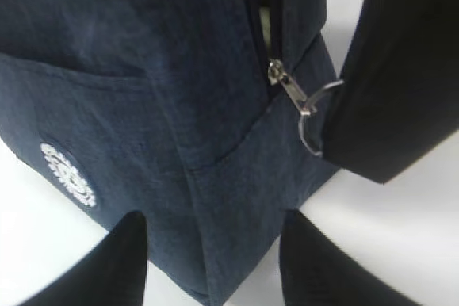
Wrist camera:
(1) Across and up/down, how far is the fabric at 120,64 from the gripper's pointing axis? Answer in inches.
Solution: 1.1 inches left, 2.0 inches up
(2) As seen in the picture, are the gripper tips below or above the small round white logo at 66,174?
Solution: below
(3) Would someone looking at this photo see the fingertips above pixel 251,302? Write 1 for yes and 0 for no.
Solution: 1
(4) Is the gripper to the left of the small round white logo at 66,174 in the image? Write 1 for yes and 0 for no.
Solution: 0
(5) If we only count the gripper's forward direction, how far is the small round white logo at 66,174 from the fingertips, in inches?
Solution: 3.0 inches
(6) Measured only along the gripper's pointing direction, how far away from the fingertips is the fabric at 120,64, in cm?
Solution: 1.7 centimeters
